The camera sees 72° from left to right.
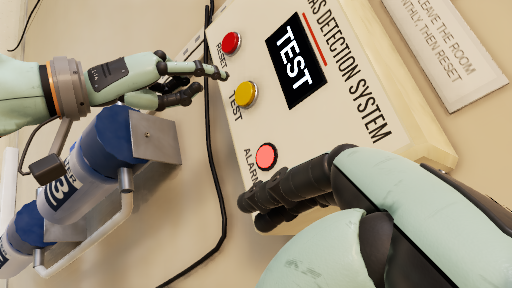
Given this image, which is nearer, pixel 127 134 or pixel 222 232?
pixel 222 232

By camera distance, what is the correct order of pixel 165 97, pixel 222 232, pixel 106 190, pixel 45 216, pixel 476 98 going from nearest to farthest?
pixel 476 98
pixel 165 97
pixel 222 232
pixel 106 190
pixel 45 216

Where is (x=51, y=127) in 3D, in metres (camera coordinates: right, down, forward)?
(-0.752, -0.061, 1.290)

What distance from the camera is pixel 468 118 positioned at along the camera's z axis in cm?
34.3

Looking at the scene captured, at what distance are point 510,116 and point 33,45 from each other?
1.999 meters

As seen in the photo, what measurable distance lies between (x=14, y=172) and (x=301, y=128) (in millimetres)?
1581

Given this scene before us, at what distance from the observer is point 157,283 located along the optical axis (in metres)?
0.656

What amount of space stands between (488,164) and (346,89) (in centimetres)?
14.8

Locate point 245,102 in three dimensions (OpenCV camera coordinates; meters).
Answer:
(-0.012, -0.048, 0.407)

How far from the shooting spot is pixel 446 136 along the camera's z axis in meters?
0.354

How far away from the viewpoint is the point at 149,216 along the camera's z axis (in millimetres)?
716

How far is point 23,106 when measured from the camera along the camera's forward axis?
0.319 meters

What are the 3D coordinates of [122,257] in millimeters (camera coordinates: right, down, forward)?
(-290, 247, 763)

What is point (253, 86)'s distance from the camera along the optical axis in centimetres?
40.8

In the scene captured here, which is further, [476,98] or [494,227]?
[476,98]

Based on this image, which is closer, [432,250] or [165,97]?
[432,250]

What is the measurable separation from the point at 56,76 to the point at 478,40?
16.00 inches

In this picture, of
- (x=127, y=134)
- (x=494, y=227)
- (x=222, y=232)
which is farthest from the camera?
(x=127, y=134)

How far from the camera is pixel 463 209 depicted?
66 mm

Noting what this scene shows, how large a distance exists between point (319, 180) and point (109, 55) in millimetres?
1033

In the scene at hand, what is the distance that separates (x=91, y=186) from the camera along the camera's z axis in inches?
25.52

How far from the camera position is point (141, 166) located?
61.6 cm

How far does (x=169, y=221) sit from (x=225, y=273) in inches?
7.09
